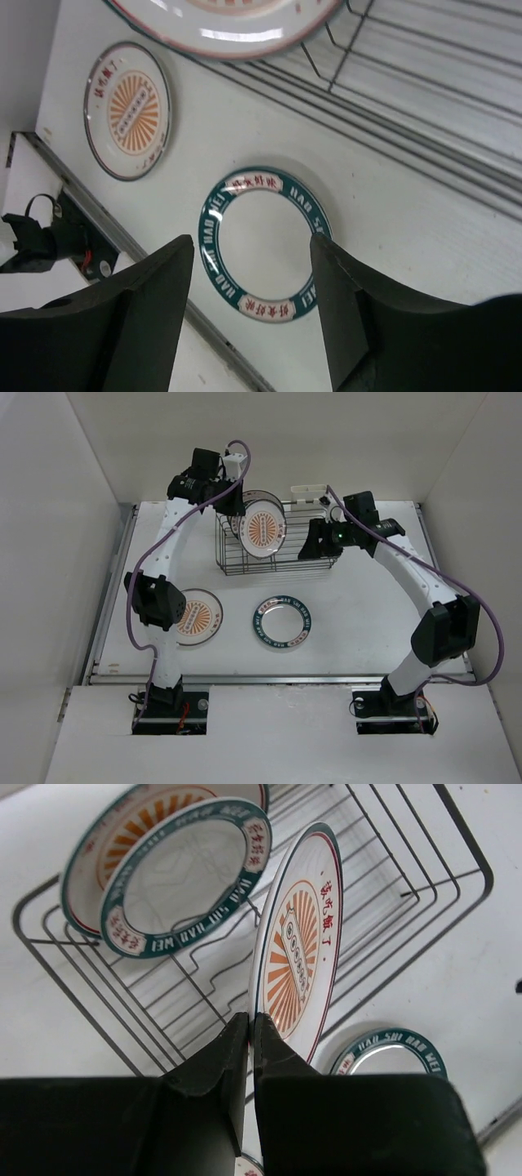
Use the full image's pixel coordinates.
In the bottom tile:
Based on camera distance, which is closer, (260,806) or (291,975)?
(291,975)

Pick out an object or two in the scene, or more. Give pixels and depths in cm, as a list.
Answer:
- orange sunburst plate [297,947]: 20.9 cm

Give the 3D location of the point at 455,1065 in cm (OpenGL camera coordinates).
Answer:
(28.7, -12.1, -47.3)

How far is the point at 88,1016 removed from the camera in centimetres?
36.6

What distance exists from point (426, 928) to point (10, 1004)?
538 mm

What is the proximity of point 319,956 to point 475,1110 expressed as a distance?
42.7 centimetres

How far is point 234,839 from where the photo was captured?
29.2cm

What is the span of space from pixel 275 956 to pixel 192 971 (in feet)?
0.752

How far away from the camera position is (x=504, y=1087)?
1.616 feet

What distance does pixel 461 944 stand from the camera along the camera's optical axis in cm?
46.9

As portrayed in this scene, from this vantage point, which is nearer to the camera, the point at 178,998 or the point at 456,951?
the point at 178,998

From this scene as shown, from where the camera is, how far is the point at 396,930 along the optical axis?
0.446 m

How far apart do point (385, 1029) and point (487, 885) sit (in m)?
0.277

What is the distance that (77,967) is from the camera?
0.363 meters

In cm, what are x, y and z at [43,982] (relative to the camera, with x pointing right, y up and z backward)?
(-24.8, 0.3, -35.7)

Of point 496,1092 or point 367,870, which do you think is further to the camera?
point 496,1092

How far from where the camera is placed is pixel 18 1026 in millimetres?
353

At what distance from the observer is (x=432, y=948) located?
459 millimetres
